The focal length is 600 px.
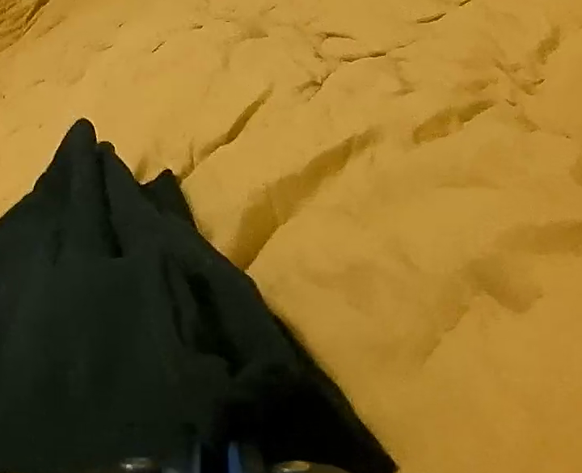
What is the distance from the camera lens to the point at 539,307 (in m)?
0.195

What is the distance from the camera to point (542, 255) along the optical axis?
21.1 centimetres

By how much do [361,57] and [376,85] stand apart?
56 millimetres

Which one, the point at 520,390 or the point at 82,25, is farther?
the point at 82,25

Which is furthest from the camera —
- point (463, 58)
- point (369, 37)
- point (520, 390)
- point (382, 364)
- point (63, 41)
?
point (63, 41)

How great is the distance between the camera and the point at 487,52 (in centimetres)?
35.8

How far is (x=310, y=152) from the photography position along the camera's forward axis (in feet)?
1.083

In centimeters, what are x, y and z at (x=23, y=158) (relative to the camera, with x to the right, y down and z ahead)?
(-27.9, -8.7, 59.3)

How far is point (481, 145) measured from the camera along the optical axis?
0.281m

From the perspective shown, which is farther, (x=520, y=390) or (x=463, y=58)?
(x=463, y=58)

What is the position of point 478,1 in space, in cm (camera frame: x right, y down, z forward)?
(14.5, -18.0, 42.4)

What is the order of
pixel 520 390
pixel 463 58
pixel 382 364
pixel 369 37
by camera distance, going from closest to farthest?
pixel 520 390 → pixel 382 364 → pixel 463 58 → pixel 369 37

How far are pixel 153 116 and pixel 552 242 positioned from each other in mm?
374

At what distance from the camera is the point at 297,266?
27.6cm

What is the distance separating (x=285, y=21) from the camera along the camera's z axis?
1.815 feet

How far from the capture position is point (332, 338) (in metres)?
0.230

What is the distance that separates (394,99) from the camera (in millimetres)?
352

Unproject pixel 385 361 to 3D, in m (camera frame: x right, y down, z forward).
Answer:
(0.034, 0.043, 0.210)

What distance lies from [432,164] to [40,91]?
28.45 inches

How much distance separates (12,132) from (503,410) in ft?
2.357

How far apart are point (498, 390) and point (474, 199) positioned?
0.315 ft

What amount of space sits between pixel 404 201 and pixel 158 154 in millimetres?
227
